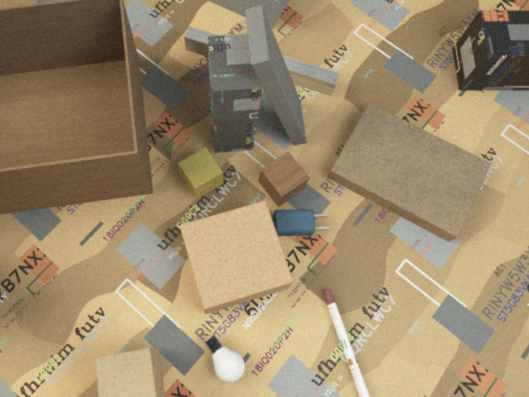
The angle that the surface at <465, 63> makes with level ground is 90°.
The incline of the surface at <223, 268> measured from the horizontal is 0°.
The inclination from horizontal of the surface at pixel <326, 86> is 89°.
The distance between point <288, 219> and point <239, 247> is 6.2 centimetres.
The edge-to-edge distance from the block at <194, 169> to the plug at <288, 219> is 6.0 centimetres.
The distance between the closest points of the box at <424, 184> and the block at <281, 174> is 2.6 centimetres.
